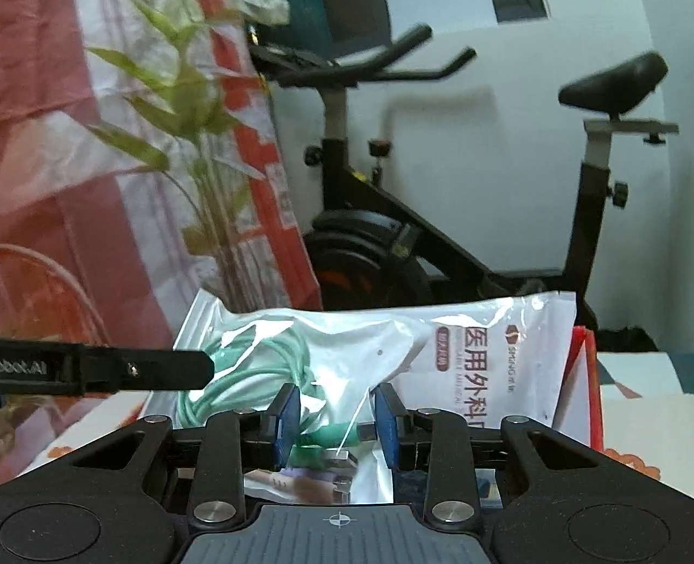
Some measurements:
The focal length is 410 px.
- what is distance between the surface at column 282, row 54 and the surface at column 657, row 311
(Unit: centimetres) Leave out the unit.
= 120.8
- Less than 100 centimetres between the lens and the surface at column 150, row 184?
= Yep
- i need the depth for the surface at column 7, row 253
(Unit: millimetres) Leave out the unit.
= 386
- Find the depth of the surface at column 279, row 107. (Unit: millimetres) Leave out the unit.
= 1163
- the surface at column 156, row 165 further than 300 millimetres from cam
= Yep
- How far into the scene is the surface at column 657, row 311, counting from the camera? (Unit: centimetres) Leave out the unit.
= 90.3
